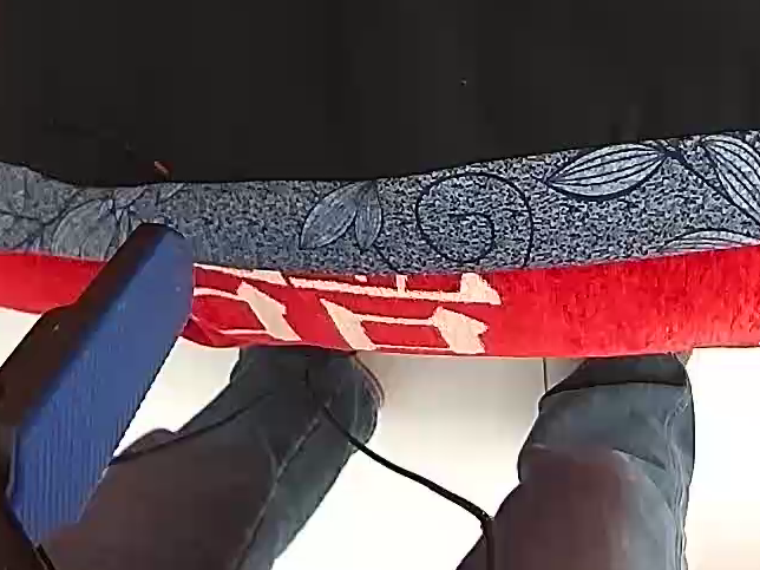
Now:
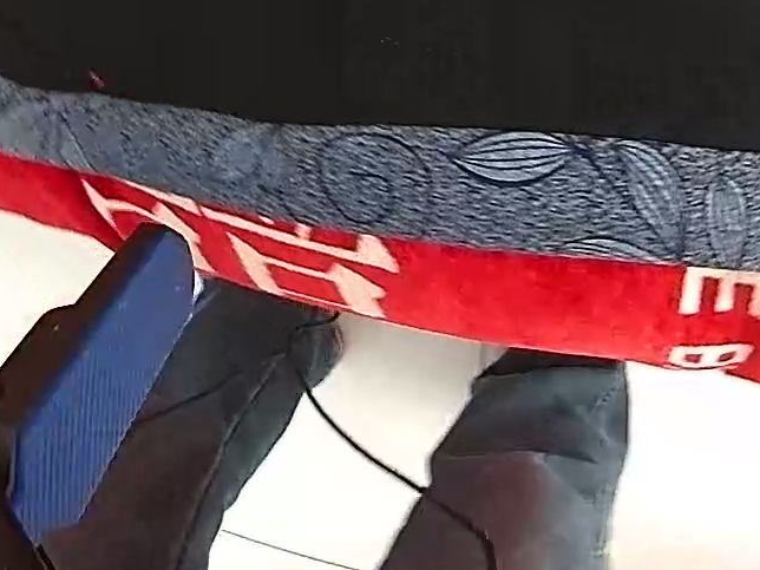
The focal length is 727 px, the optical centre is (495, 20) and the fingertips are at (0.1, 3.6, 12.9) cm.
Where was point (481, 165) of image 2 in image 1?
[578, 184]
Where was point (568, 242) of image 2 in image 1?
[670, 241]
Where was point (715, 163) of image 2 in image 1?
out of view
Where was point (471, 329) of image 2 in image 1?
[576, 346]
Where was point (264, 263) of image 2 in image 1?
[360, 322]
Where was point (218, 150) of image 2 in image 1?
[309, 217]
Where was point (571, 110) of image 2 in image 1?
[645, 118]
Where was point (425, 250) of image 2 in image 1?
[529, 277]
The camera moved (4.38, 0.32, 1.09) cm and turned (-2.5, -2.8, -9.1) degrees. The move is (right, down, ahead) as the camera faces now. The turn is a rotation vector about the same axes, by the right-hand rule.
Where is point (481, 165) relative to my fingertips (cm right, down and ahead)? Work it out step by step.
Match in image 1: (578, 184)
Lens distortion: small
Without the rotation = (578, 184) rotated by (2.5, 2.8, 9.1) degrees = (589, 166)
Parallax in x = 589 − 481 = 108 px
Pixels from centre = 589 − 495 = 94 px
Depth = (focal length × move right − pixels from centre × move ahead) / parallax = (727 × 4.38 − 94 × 1.09) / 108 = (3184.26 − 102.46) / 108 = 3081.8 / 108 = 28.5 cm
Right of the camera = (x − centre x) × depth / focal length = (481 − 495) × 28.5 / 727 = -0.5 cm
Down from the camera = (y − centre y) × depth / focal length = (165 − 20) × 28.5 / 727 = 5.7 cm
From the fingertips = (right, down, depth) − fingertips = (-0.5, 5.7, 28.5) − (0.1, 3.6, 12.9) = (-0.6, 2.1, 15.6) cm
Would the fingertips close on that exact spot? no
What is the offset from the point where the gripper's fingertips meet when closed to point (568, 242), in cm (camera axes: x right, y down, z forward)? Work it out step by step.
Match in image 1: (670, 241)
Lens distortion: small
Without the rotation = (670, 241) rotated by (2.5, 2.8, 9.1) degrees = (671, 237)
Parallax in x = 671 − 568 = 103 px
Pixels from centre = 671 − 495 = 176 px
Depth = (focal length × move right − pixels from centre × move ahead) / parallax = (727 × 4.38 − 176 × 1.09) / 103 = (3184.26 − 191.84) / 103 = 2992.42 / 103 = 29.1 cm
Right of the camera ≈ 3.0 cm
Down from the camera ≈ 9.2 cm
From the fingertips = (right, down, depth) − fingertips = (3.0, 9.2, 29.1) − (0.1, 3.6, 12.9) = (2.9, 5.6, 16.2) cm
Would the fingertips close on that exact spot? no
